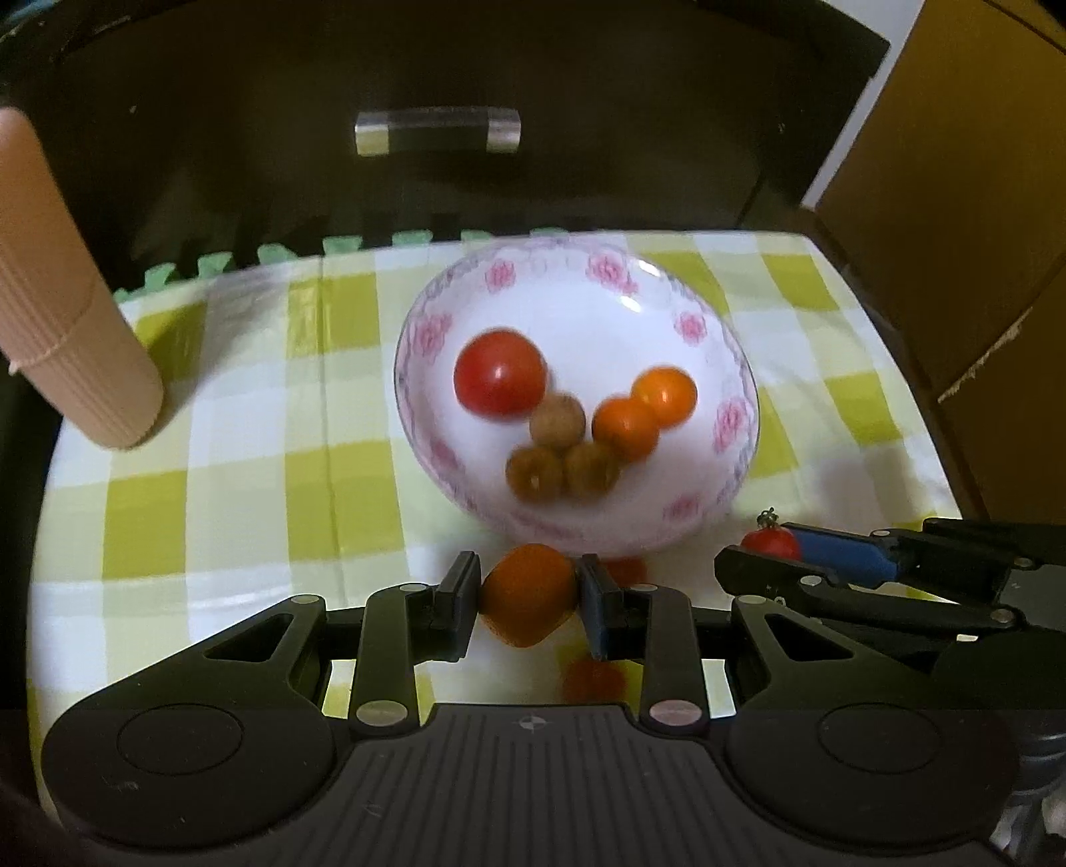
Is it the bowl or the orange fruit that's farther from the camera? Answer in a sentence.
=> The bowl, it's more distant.
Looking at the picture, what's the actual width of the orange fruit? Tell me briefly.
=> Just about 0.03 meters.
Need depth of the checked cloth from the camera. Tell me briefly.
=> Estimated at 0.21 meters.
